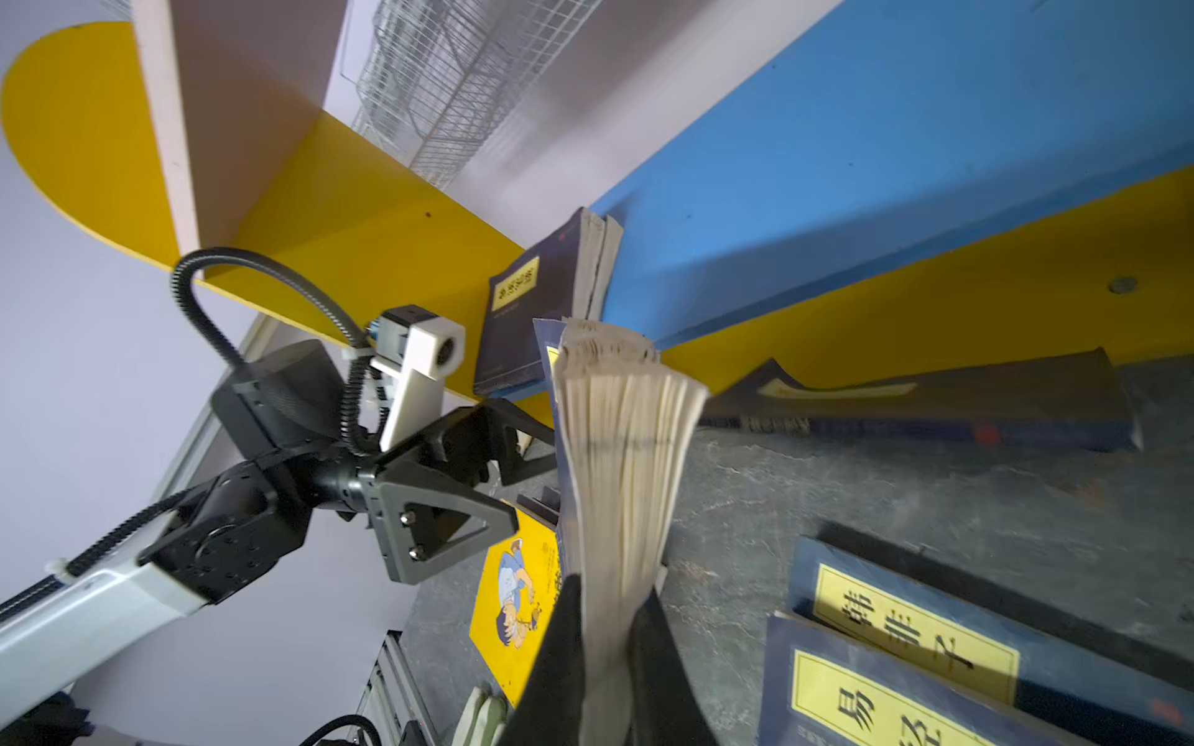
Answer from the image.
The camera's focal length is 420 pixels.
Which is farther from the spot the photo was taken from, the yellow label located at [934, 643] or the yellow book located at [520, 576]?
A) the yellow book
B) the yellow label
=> A)
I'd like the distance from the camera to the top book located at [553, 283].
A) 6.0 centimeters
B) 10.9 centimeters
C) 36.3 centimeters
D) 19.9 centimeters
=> C)
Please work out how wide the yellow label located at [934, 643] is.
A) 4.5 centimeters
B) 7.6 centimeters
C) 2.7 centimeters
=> C)
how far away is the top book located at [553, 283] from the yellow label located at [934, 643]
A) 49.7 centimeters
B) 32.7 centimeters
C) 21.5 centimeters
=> B)
